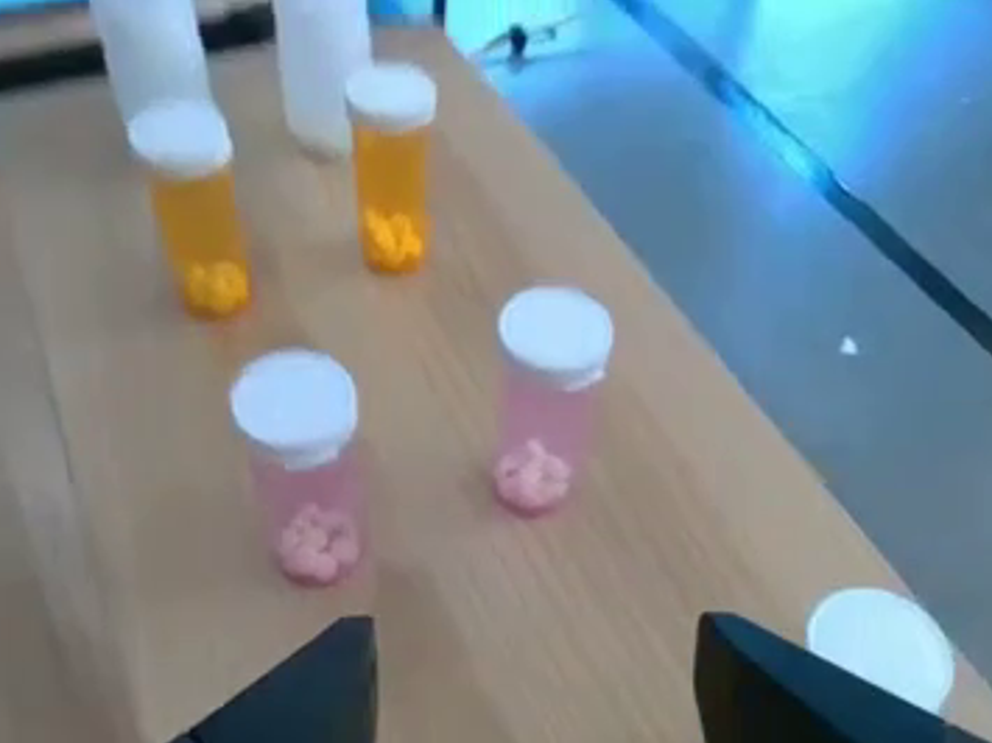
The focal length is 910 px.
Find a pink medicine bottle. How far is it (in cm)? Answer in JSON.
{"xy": [294, 406], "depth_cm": 19.0}
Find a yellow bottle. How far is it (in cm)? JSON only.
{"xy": [177, 129], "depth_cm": 24.7}
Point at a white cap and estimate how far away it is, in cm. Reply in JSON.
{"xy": [878, 638], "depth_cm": 16.4}
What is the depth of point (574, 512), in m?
0.253
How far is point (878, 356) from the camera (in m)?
1.700
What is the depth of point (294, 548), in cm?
22.3
